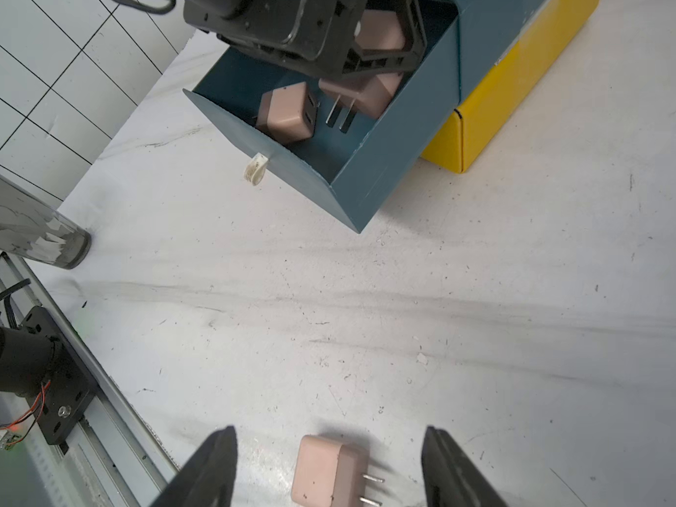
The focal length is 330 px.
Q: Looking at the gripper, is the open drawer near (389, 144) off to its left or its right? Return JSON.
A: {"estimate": "right"}
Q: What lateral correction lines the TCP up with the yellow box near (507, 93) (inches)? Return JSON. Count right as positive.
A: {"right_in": 5.9}
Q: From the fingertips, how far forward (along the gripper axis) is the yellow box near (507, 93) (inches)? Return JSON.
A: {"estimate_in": 9.7}
